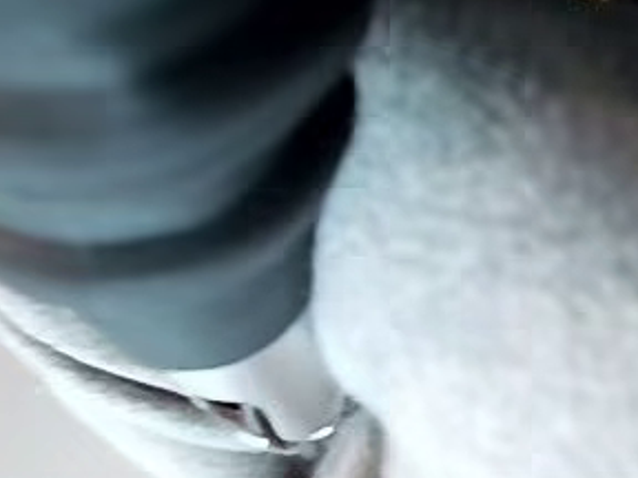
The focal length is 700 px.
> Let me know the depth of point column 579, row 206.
6.6 centimetres
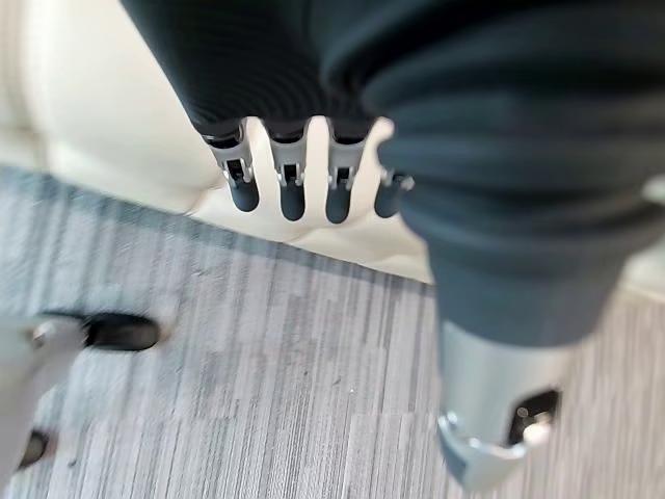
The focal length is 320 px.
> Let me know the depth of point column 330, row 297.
77.9 centimetres
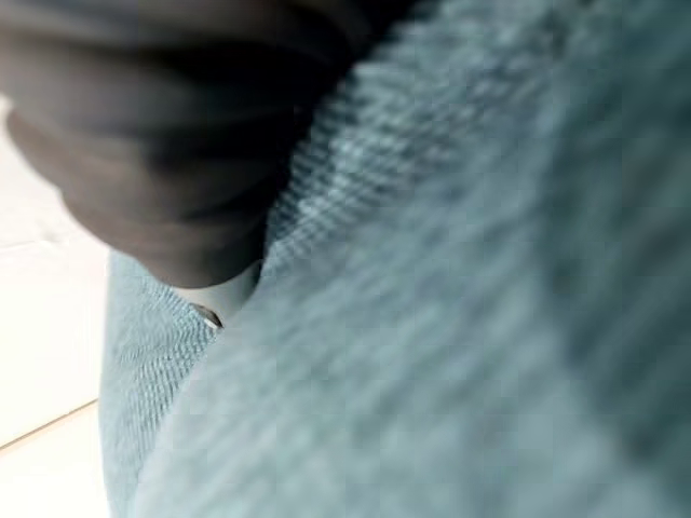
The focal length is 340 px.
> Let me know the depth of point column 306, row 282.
8.9 centimetres
